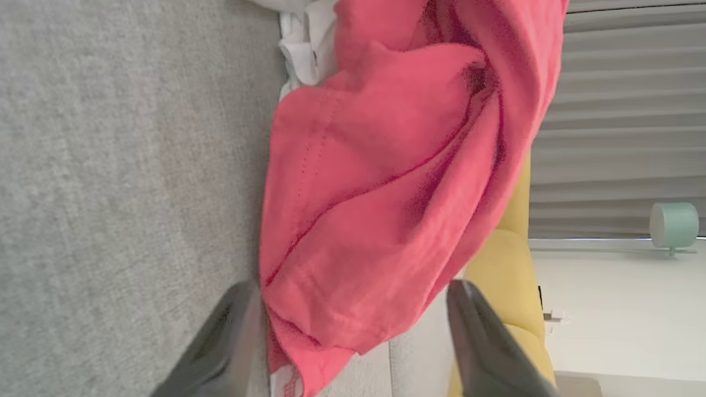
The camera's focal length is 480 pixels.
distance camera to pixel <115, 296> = 0.12 meters.
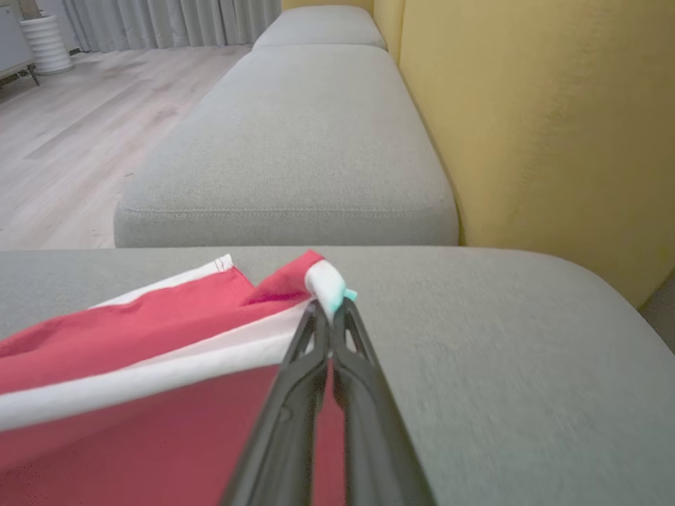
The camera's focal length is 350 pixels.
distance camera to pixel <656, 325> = 0.55 meters.
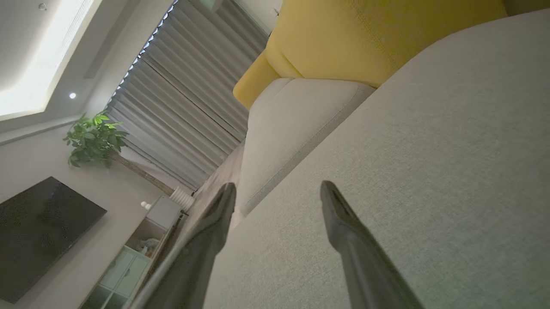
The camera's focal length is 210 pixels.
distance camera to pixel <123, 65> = 3.09 meters.
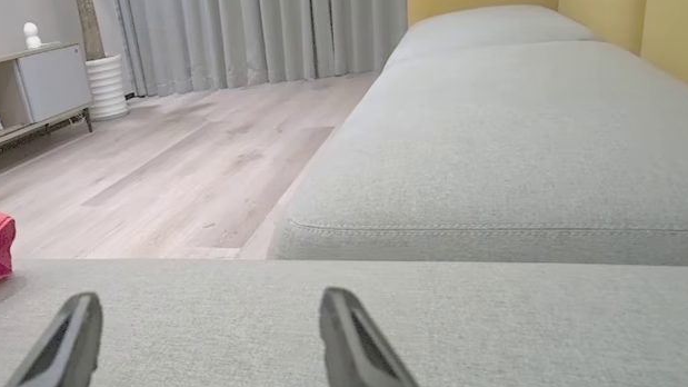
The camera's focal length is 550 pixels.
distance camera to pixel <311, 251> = 0.60 meters.
